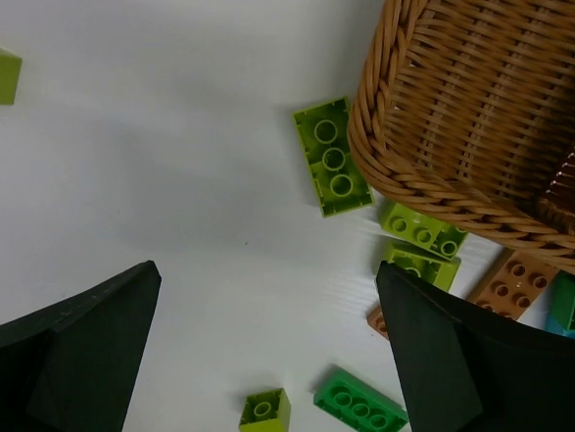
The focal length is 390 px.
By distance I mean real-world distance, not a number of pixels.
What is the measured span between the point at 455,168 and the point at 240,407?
0.776ft

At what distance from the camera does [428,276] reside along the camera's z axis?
0.238 metres

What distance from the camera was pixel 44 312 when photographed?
0.094 metres

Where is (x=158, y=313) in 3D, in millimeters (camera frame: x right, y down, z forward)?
(-96, 73, 283)

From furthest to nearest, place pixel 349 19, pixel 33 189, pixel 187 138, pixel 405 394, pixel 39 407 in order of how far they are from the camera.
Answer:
pixel 33 189, pixel 187 138, pixel 349 19, pixel 405 394, pixel 39 407

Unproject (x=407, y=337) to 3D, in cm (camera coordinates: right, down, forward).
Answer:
(3.7, 3.7, 11.7)

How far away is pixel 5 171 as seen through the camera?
0.264m

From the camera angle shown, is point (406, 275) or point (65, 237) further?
point (65, 237)

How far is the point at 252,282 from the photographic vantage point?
26.8 centimetres

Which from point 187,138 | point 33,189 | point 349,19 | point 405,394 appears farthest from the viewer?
point 33,189

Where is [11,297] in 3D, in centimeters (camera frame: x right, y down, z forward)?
(-21.5, 6.3, 29.3)

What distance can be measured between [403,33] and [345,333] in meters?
0.194

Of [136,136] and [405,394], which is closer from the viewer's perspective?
[405,394]

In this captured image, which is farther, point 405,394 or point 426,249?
point 426,249

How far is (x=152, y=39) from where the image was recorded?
0.757 ft

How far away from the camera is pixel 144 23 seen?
0.749 feet

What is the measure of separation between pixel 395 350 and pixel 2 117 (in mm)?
282

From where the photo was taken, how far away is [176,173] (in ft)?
0.827

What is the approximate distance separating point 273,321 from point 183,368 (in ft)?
0.280

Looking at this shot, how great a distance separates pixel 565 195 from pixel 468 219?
70mm

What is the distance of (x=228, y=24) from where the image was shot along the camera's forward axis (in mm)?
224

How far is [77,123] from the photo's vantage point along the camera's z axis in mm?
249

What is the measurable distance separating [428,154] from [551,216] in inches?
2.82
